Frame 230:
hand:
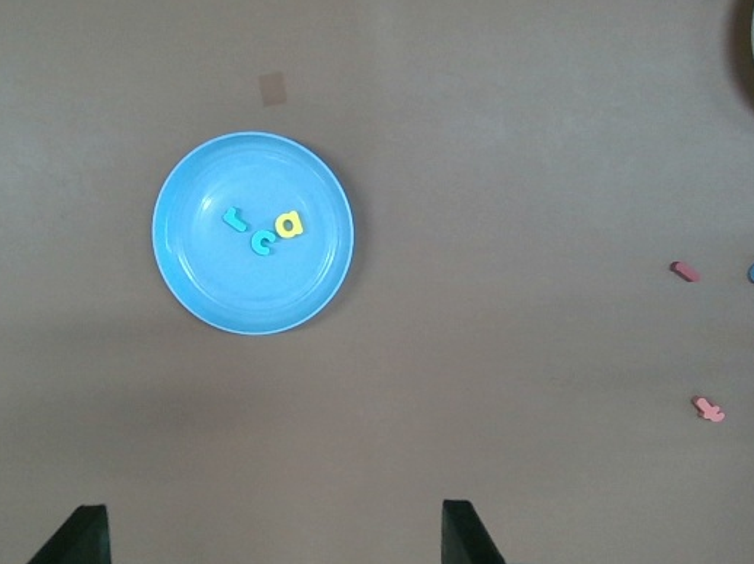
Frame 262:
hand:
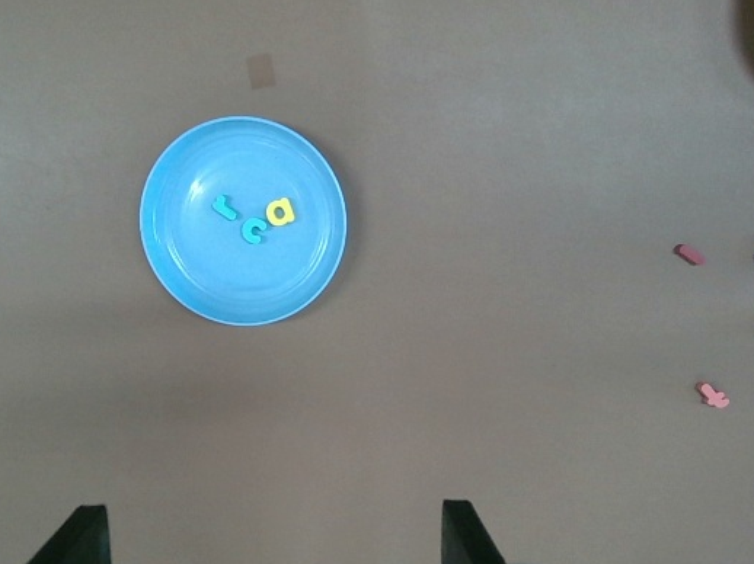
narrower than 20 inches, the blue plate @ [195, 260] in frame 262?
yep

